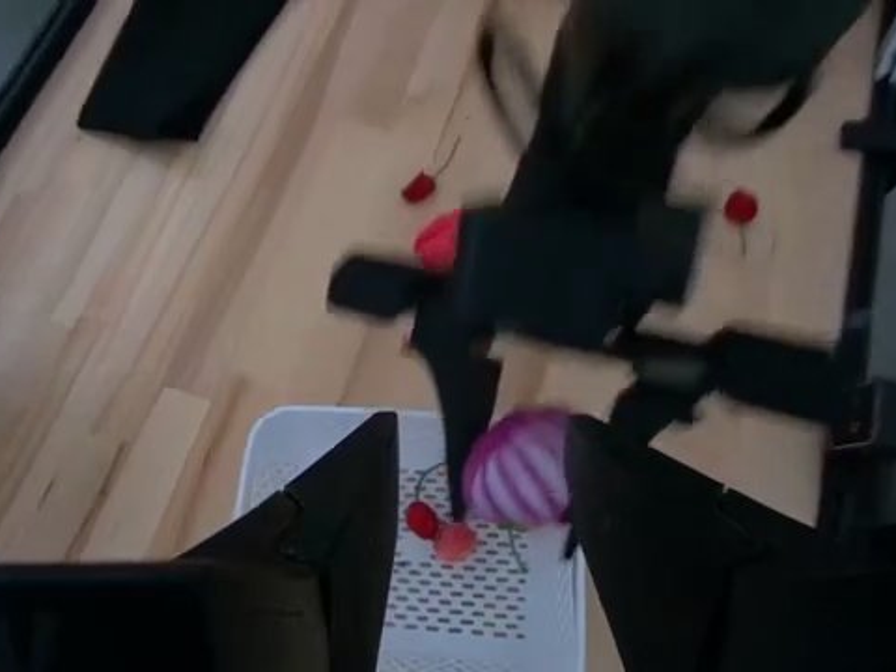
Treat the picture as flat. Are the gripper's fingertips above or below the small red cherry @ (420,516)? above
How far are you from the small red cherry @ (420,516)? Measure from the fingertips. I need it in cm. around 30.8 centimetres
